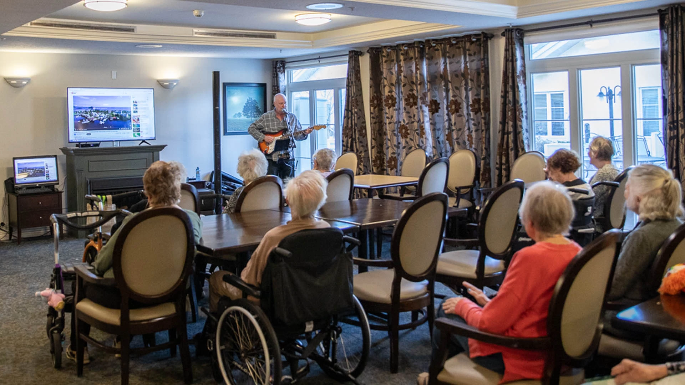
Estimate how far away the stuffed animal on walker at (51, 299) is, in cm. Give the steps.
Endpoints: (35, 291), (62, 308)
Physical size ≈ 16.8 cm
Size in pixels = √((62 - 35)² + (308 - 291)²) = 32 px
Focal length ≈ 630 px
Depth = focal length × physical size / size in pixels = 630 × 16.8 / 32 = 330.8 cm
